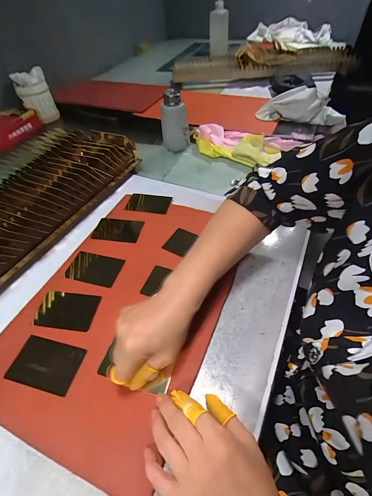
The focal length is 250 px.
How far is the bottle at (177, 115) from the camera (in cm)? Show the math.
Endpoints: (170, 85), (178, 152)
True size ≈ 15.8 cm
Size in pixels = sqrt((178 - 170)^2 + (152 - 85)^2) = 67 px
Depth = focal length * true size / size in pixels = 250 * 15.8 / 67 = 59.0 cm
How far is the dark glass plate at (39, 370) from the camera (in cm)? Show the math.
Endpoints: (17, 356), (76, 374)
True size ≈ 7.5 cm
Size in pixels = sqrt((76 - 17)^2 + (374 - 356)^2) = 62 px
Depth = focal length * true size / size in pixels = 250 * 7.5 / 62 = 30.2 cm
